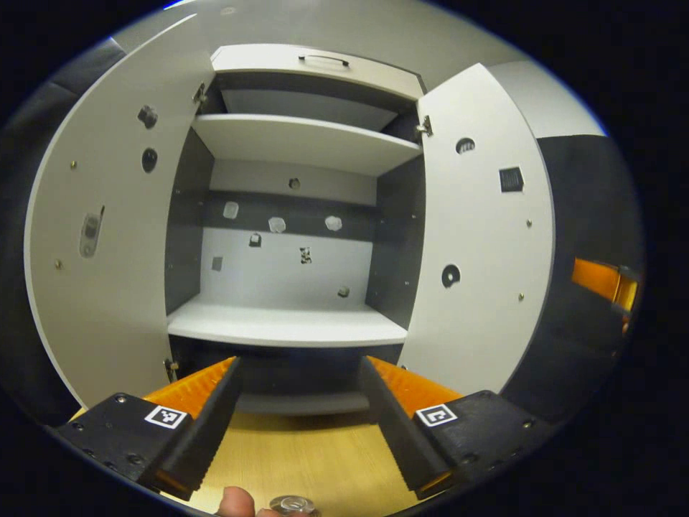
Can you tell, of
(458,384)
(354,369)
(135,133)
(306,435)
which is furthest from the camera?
(354,369)

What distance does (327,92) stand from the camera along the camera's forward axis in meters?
0.416

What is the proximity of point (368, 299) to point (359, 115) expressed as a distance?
591mm

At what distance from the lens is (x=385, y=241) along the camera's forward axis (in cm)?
58.6

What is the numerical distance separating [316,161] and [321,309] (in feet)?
1.421

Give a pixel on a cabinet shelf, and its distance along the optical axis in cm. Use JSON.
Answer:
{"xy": [286, 326], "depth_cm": 40.1}

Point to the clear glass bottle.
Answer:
(292,505)

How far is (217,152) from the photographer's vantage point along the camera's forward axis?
46.1 centimetres

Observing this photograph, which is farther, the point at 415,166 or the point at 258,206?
the point at 258,206

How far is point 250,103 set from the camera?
451 mm

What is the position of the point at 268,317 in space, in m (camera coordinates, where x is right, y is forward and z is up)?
(-0.151, 0.434, -0.137)

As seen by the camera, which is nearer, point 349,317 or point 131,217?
point 131,217

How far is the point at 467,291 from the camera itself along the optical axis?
0.297 m

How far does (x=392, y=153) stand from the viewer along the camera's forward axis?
1.522 feet

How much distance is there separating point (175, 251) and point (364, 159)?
485 millimetres

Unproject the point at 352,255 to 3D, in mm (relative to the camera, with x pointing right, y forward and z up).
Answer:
(24, 643, 10)

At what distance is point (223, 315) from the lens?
394mm

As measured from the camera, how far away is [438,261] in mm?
371

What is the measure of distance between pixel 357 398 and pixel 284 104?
0.834 m
